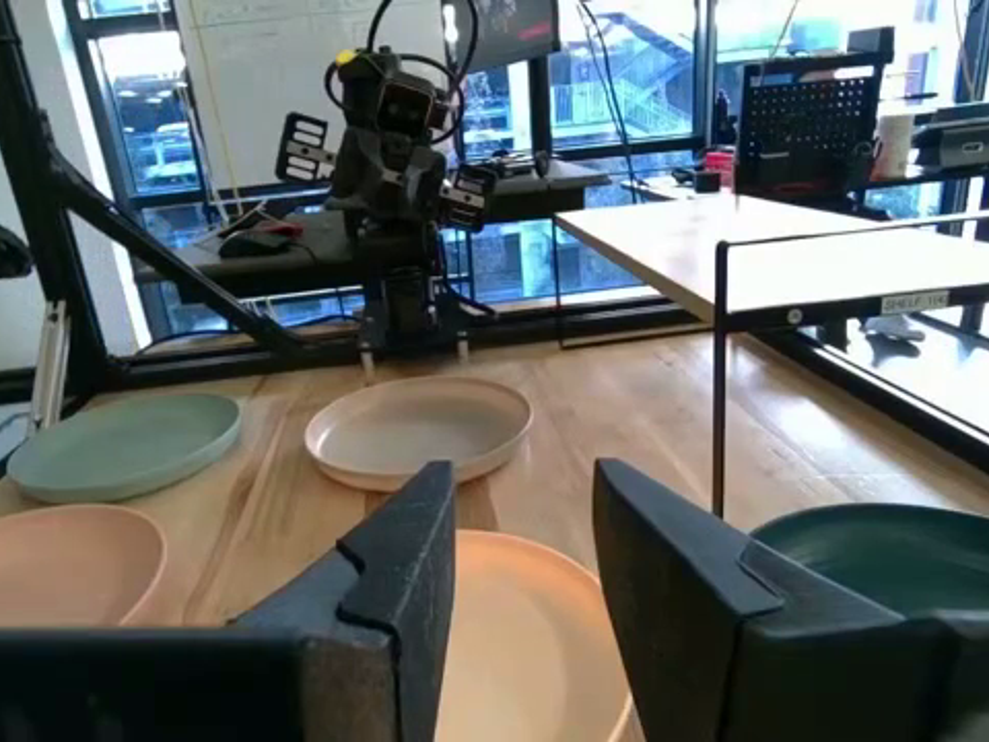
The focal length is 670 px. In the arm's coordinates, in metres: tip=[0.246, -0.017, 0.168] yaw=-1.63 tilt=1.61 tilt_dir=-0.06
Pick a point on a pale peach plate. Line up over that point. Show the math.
Pale peach plate: at (60, 565)
Going straight down, the gripper lands: below the image
Error right in the image: about -0.291 m
Error up in the image: about 0.270 m
Image right, in the arm's axes = (cos(yaw), sin(yaw)) = (cos(-1.63), sin(-1.63)) = (-0.059, -0.998)
Image up, in the arm's axes = (-sin(yaw), cos(yaw)) = (0.998, -0.059)
Move = error right * image right + error up * image up = -0.291 * (-0.059, -0.998) + 0.270 * (0.998, -0.059) = (0.287, 0.274) m
New position = tip + move = (0.246, -0.017) + (0.287, 0.274) = (0.533, 0.257) m
Distance to move = sqrt(0.287^2 + 0.274^2) = 0.397 m
Lined up before moving (within 0.02 m)? 0.397 >= 0.02, so no
